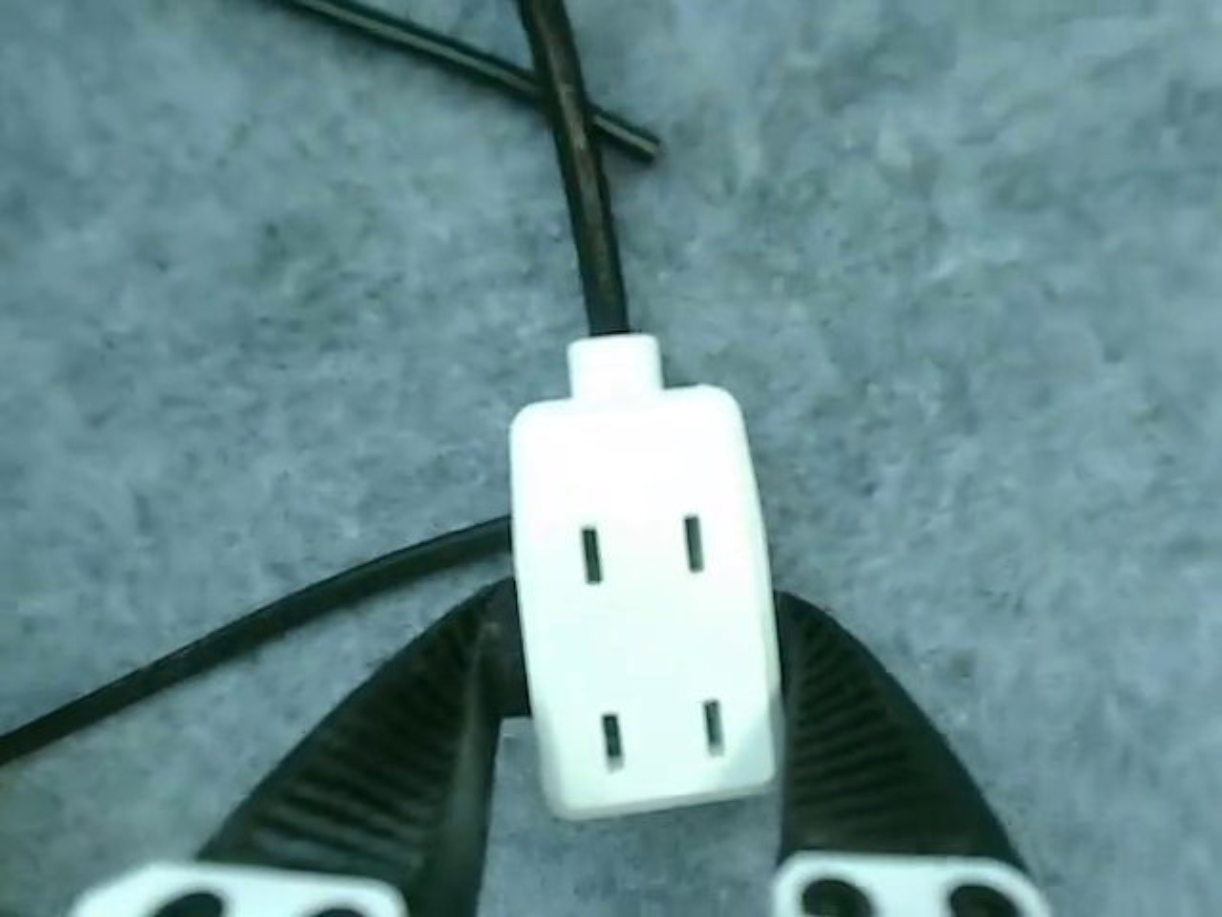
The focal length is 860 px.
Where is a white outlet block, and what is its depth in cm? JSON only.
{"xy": [636, 497], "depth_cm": 11.1}
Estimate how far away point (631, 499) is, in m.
0.11
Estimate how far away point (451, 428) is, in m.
0.15
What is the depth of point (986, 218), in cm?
12.6
